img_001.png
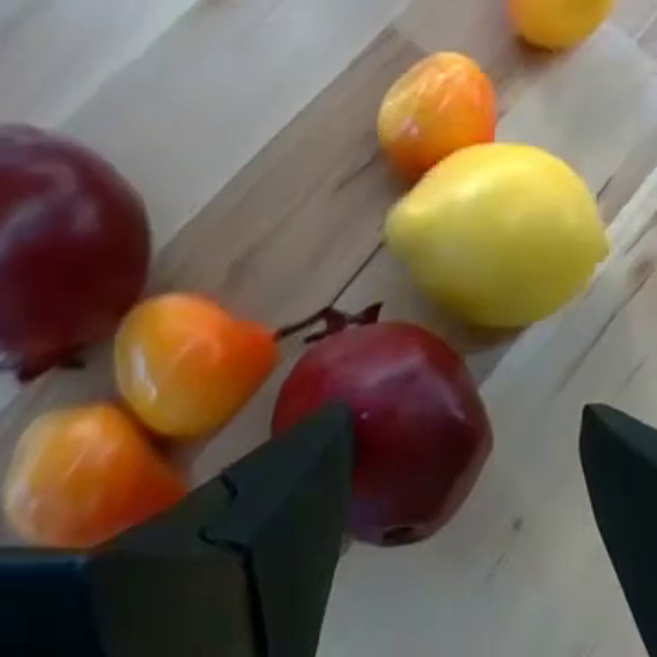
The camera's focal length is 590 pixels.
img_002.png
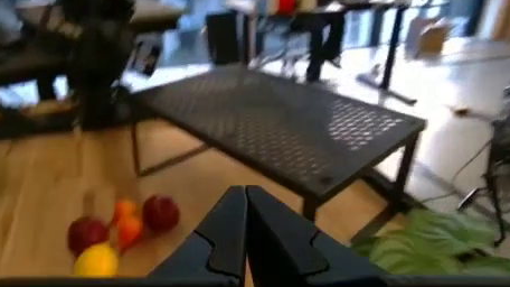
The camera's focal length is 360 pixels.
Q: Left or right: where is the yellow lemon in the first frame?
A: right
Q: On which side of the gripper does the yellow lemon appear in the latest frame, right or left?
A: left
